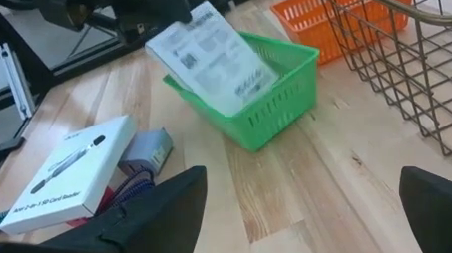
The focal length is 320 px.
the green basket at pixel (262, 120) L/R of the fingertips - Left
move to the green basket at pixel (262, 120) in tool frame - 2.1 cm left / 4.7 cm down / 18.6 cm forward
